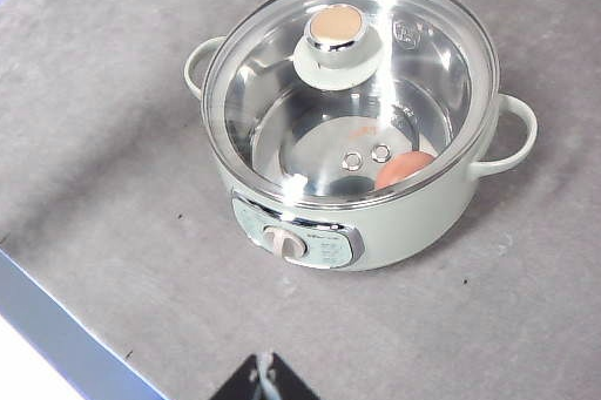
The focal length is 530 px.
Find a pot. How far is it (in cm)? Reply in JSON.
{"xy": [352, 103], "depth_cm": 53.9}
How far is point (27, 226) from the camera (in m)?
0.61
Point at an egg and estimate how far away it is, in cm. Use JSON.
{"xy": [407, 162], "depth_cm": 44.2}
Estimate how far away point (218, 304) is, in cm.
52.6
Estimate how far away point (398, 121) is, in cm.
52.5
